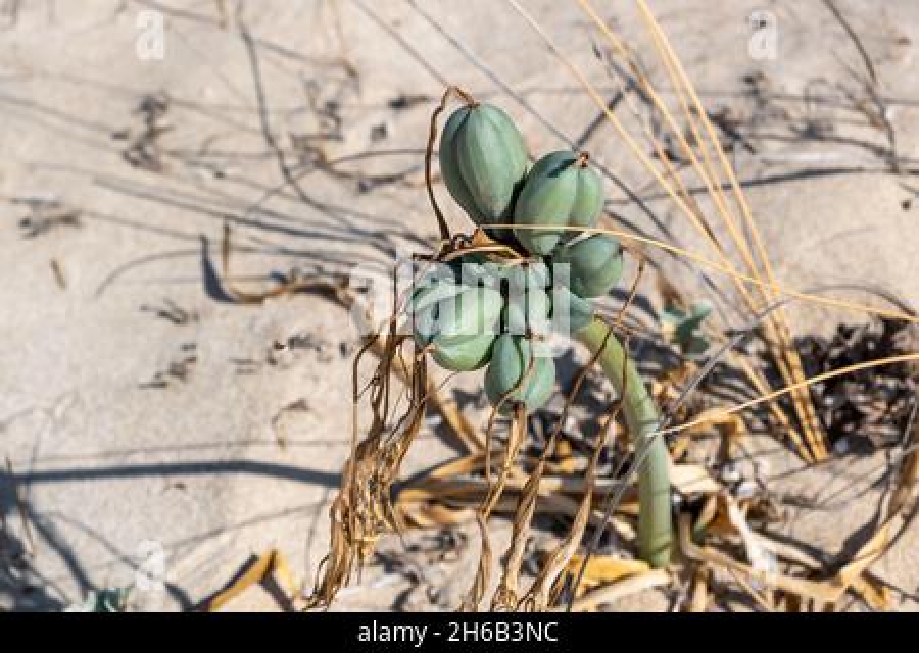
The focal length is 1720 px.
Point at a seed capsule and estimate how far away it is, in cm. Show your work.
Location: (482, 162)
Endpoints: (474, 107), (493, 223)
Apparent span = sqrt((493 - 474)^2 + (223 - 107)^2) = 118 px
Real span: about 3.0 cm
Depth = focal length * real span / apparent span = 1720 * 3.0 / 118 = 43.7 cm
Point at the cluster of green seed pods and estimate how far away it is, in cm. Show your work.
Location: (540, 237)
Endpoints: (507, 115), (507, 409)
Apparent span = 409 - 115 = 294 px
Real span: about 7.5 cm
Depth = focal length * real span / apparent span = 1720 * 7.5 / 294 = 43.9 cm
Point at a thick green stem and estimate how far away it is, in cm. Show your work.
Location: (644, 441)
Endpoints: (603, 323), (666, 564)
Apparent span = sqrt((666 - 603)^2 + (564 - 323)^2) = 249 px
Real span: about 7.7 cm
Depth = focal length * real span / apparent span = 1720 * 7.7 / 249 = 53.2 cm
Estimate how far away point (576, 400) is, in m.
0.645
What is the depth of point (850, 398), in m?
0.610
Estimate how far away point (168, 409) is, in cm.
66.8
